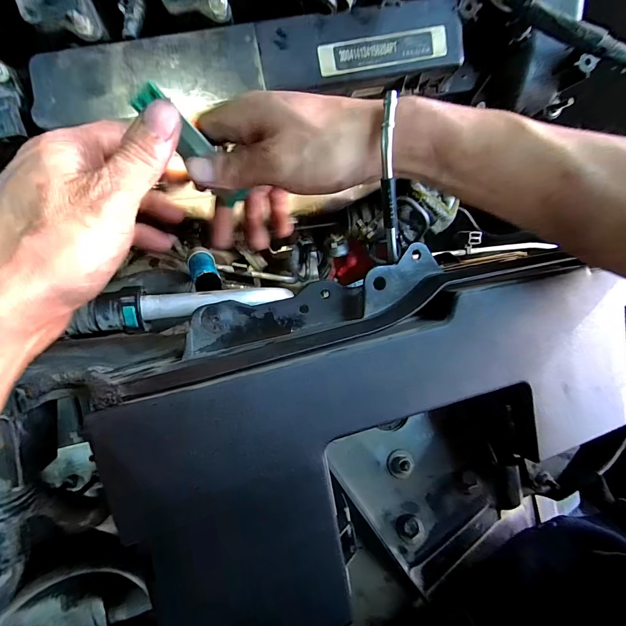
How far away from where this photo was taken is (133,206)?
0.169m

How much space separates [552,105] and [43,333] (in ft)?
1.435

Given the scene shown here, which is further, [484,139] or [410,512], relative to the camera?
[410,512]

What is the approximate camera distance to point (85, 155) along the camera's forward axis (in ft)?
0.567

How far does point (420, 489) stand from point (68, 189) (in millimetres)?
326

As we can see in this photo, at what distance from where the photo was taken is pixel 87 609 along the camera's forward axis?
0.251 meters

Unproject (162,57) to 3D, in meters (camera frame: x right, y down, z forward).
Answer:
(-0.109, -0.184, 0.249)

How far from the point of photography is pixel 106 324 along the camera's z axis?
0.757 feet

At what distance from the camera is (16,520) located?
205 millimetres

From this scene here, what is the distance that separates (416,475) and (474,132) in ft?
0.879

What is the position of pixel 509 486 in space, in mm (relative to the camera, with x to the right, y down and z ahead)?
(166, 147, 292)

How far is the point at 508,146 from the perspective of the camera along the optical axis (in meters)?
0.192

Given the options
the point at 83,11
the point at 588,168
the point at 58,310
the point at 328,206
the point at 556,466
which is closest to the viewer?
the point at 58,310

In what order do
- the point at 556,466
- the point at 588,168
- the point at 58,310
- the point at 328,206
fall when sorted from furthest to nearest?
the point at 328,206 → the point at 556,466 → the point at 588,168 → the point at 58,310

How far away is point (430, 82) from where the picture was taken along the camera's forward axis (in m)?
0.291

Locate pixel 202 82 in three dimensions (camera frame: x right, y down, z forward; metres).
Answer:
(-0.082, -0.170, 0.255)

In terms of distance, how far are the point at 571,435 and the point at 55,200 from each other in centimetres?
35.4

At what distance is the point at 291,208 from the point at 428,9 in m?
0.219

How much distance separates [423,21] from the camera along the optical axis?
260 millimetres

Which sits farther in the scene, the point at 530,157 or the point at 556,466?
the point at 556,466

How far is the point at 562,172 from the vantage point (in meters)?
0.192

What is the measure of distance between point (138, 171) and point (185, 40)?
0.149m

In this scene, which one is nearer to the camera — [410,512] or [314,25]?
[314,25]
